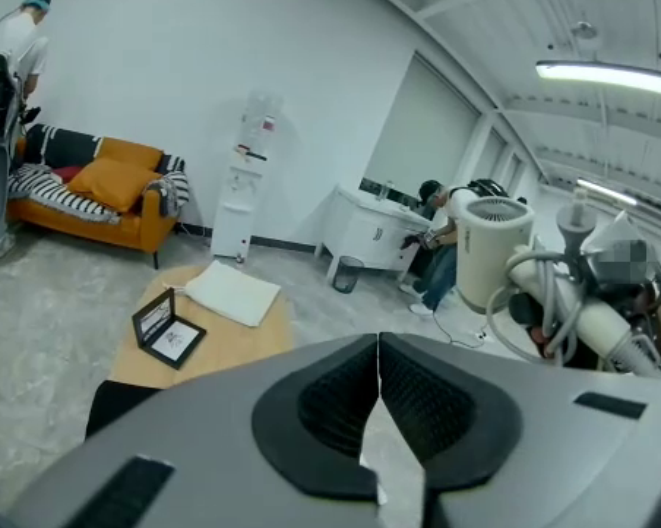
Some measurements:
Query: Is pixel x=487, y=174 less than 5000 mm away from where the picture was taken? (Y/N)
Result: Y
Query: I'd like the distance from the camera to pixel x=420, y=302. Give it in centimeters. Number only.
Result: 209.2
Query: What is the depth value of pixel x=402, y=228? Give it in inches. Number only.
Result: 79.7
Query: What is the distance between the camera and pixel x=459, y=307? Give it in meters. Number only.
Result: 2.244
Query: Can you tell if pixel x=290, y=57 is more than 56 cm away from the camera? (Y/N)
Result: Y
